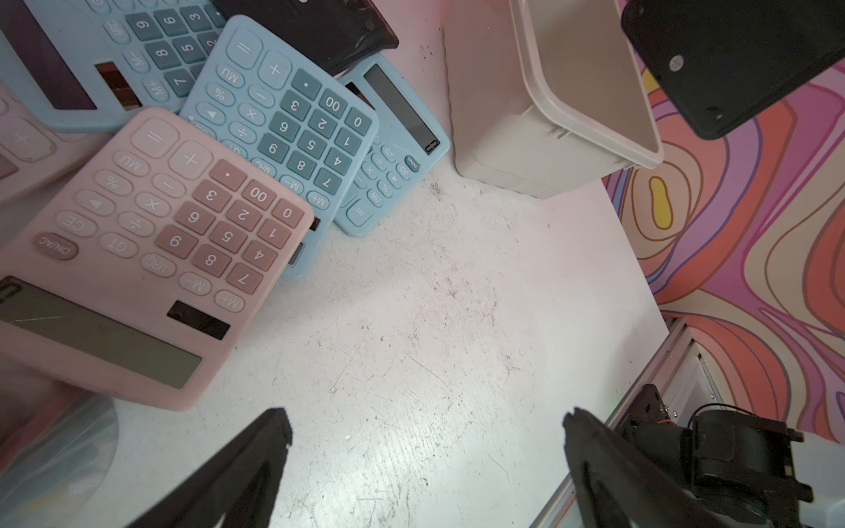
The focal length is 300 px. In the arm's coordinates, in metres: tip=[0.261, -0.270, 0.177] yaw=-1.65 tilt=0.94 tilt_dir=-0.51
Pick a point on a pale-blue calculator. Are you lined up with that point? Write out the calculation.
Pale-blue calculator: pixel (95, 59)
Where the gripper would land if it went straight down: (318, 398)
Gap right in the picture ~ -0.169 m
Gap up in the picture ~ 0.195 m
Picture right, in the arm's axes = (cos(yaw), sin(yaw)) = (cos(-1.65), sin(-1.65)) = (-0.079, -0.997)
Picture up, in the arm's axes = (-sin(yaw), cos(yaw)) = (0.997, -0.079)
Move = gap right * picture right + gap up * picture up = -0.169 * (-0.079, -0.997) + 0.195 * (0.997, -0.079) = (0.208, 0.153) m
New position = tip + move = (0.261, -0.270) + (0.208, 0.153) = (0.469, -0.117) m
Length of the move = sqrt(0.208**2 + 0.153**2) = 0.258 m
Lined up (within 0.02 m)? 0.258 >= 0.02, so no
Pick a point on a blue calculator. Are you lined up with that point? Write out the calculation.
Blue calculator: pixel (265, 101)
Where the gripper would land if it went straight down: (318, 398)
Gap right in the picture ~ -0.070 m
Gap up in the picture ~ 0.189 m
Picture right, in the arm's axes = (cos(yaw), sin(yaw)) = (cos(-1.65), sin(-1.65)) = (-0.079, -0.997)
Picture up, in the arm's axes = (-sin(yaw), cos(yaw)) = (0.997, -0.079)
Move = gap right * picture right + gap up * picture up = -0.070 * (-0.079, -0.997) + 0.189 * (0.997, -0.079) = (0.194, 0.055) m
New position = tip + move = (0.261, -0.270) + (0.194, 0.055) = (0.455, -0.215) m
Length of the move = sqrt(0.194**2 + 0.055**2) = 0.202 m
Lined up (within 0.02 m)? 0.202 >= 0.02, so no
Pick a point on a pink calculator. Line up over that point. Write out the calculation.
Pink calculator: pixel (142, 270)
Where the gripper would land if it went straight down: (318, 398)
Gap right in the picture ~ -0.114 m
Gap up in the picture ~ 0.070 m
Picture right, in the arm's axes = (cos(yaw), sin(yaw)) = (cos(-1.65), sin(-1.65)) = (-0.079, -0.997)
Picture up, in the arm's axes = (-sin(yaw), cos(yaw)) = (0.997, -0.079)
Move = gap right * picture right + gap up * picture up = -0.114 * (-0.079, -0.997) + 0.070 * (0.997, -0.079) = (0.079, 0.108) m
New position = tip + move = (0.261, -0.270) + (0.079, 0.108) = (0.340, -0.162) m
Length of the move = sqrt(0.079**2 + 0.108**2) = 0.134 m
Lined up to begin with (within 0.02 m)? 0.134 >= 0.02, so no
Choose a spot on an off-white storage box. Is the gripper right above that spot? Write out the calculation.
Off-white storage box: pixel (552, 119)
Where the gripper would land if it went straight down: (318, 398)
Gap right in the picture ~ 0.139 m
Gap up in the picture ~ 0.203 m
Picture right, in the arm's axes = (cos(yaw), sin(yaw)) = (cos(-1.65), sin(-1.65)) = (-0.079, -0.997)
Picture up, in the arm's axes = (-sin(yaw), cos(yaw)) = (0.997, -0.079)
Move = gap right * picture right + gap up * picture up = 0.139 * (-0.079, -0.997) + 0.203 * (0.997, -0.079) = (0.191, -0.155) m
New position = tip + move = (0.261, -0.270) + (0.191, -0.155) = (0.452, -0.425) m
Length of the move = sqrt(0.191**2 + (-0.155)**2) = 0.246 m
Lined up (within 0.02 m)? 0.246 >= 0.02, so no
